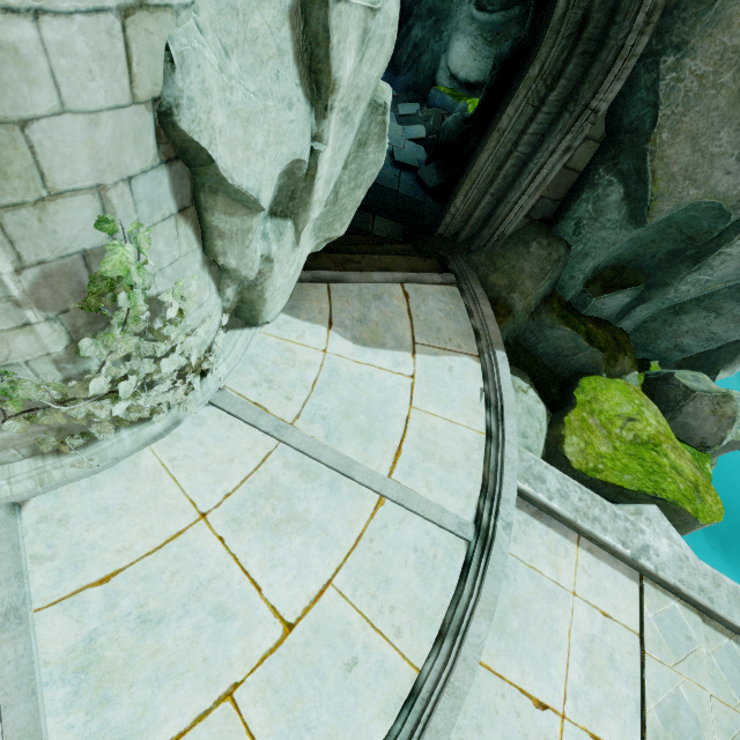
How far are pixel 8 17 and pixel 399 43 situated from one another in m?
16.3

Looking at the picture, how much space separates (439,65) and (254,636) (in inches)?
641

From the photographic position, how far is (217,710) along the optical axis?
3.18m

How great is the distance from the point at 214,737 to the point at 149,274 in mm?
3766

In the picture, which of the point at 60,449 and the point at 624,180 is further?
the point at 624,180

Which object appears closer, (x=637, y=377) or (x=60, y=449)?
(x=60, y=449)

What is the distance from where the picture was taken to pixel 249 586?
3703 mm

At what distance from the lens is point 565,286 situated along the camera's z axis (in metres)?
7.45

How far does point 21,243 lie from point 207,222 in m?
1.20

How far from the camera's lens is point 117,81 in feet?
5.96

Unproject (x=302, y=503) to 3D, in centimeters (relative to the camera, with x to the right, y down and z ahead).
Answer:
(-78, 154, 428)

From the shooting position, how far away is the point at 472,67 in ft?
39.8

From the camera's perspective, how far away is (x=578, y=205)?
20.1 ft

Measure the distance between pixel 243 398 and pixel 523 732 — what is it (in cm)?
479

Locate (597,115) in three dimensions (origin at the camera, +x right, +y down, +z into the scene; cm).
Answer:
(322, -361, 525)

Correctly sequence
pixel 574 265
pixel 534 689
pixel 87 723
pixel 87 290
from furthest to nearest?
pixel 574 265 → pixel 534 689 → pixel 87 723 → pixel 87 290

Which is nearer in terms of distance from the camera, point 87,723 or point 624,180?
point 87,723

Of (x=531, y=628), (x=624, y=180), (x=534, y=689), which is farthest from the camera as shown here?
(x=624, y=180)

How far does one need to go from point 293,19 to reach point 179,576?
465 centimetres

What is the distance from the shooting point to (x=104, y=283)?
2406 mm

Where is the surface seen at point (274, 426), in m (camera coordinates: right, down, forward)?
(-1.19, 0.70, 4.61)

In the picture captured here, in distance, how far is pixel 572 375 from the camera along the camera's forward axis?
7754mm

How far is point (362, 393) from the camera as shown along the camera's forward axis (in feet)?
17.5
